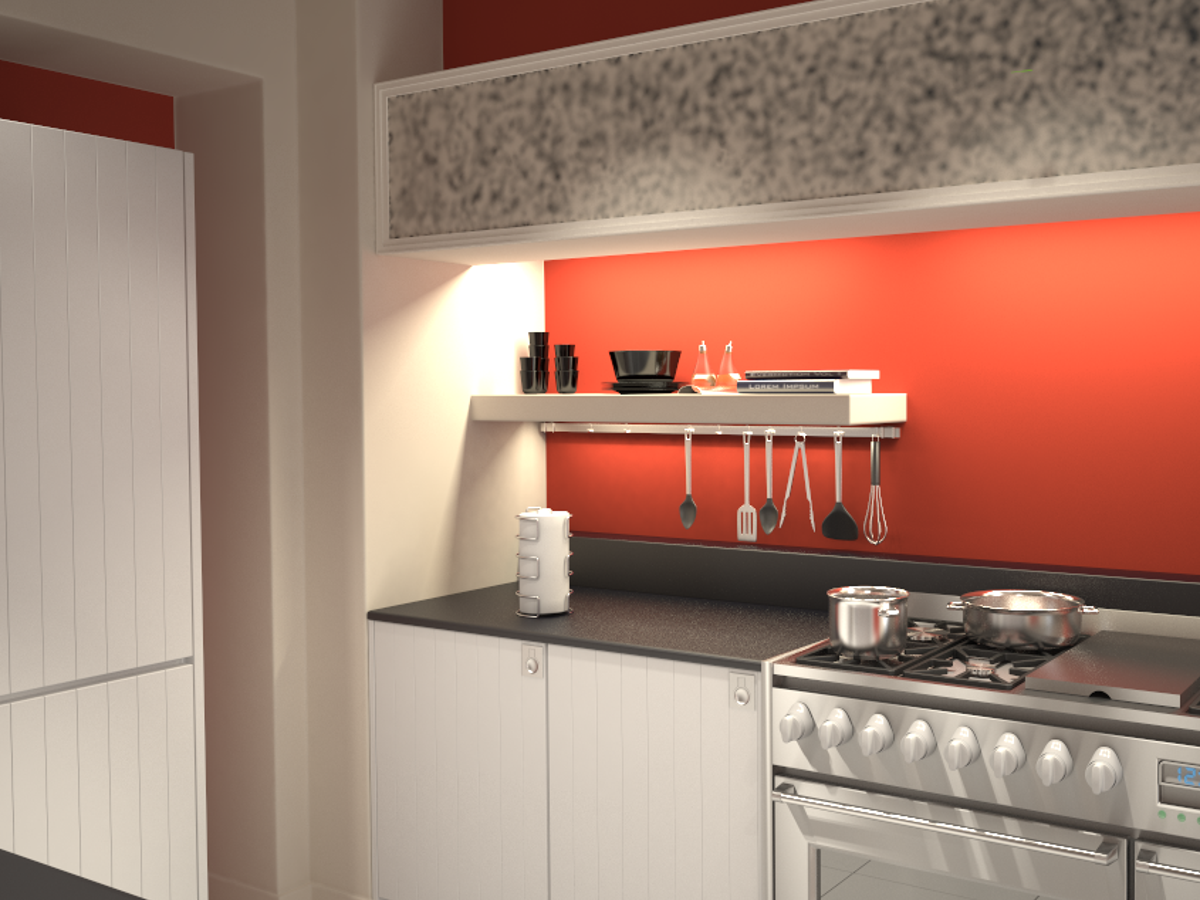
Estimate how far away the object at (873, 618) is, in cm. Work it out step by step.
Edge pixels: (828, 621), (908, 621)
Real size ≈ 19.4 cm
Size in the image = 908 - 828 = 80 px
Focal length ≈ 1260 px
Depth = focal length · real size / size in the image = 1260 · 19.4 / 80 = 305.6 cm
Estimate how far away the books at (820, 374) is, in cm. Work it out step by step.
Edge pixels: (744, 373), (879, 375)
Real size ≈ 39.0 cm
Size in the image = √((879 - 744)² + (375 - 373)²) = 135 px
Depth = focal length · real size / size in the image = 1260 · 39.0 / 135 = 364.0 cm
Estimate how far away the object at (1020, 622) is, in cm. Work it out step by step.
Edge pixels: (963, 609), (1097, 613)
Real size ≈ 34.0 cm
Size in the image = √((1097 - 963)² + (613 - 609)²) = 134 px
Depth = focal length · real size / size in the image = 1260 · 34.0 / 134 = 319.7 cm
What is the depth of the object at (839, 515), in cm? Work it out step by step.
Edge pixels: (840, 432), (839, 540)
Real size ≈ 32.4 cm
Size in the image = √((840 - 839)² + (540 - 432)²) = 108 px
Depth = focal length · real size / size in the image = 1260 · 32.4 / 108 = 378.0 cm
